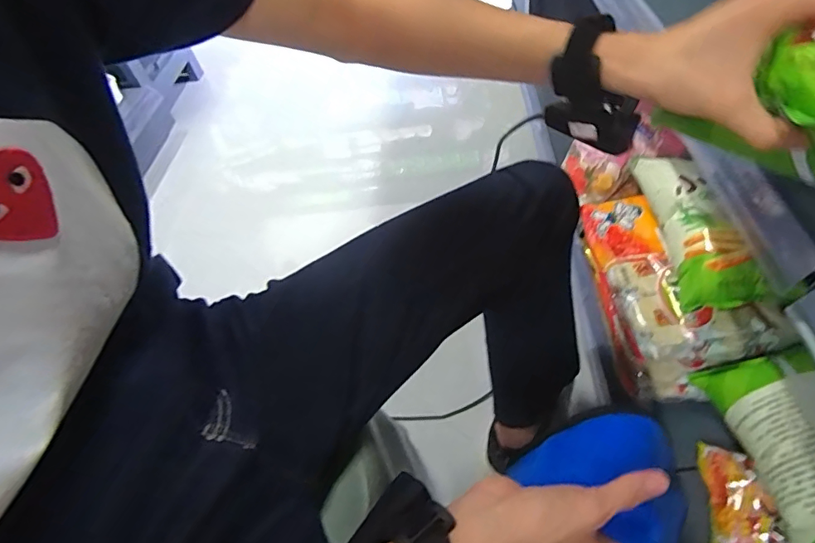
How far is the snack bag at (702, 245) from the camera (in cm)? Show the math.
Opposite edges: (675, 158), (729, 309)
Physical span ≈ 21.6 cm
Apparent span = √((729 - 675)² + (309 - 158)²) = 160 px
Focal length ≈ 480 px
Depth = focal length · physical span / apparent span = 480 · 21.6 / 160 = 64.8 cm
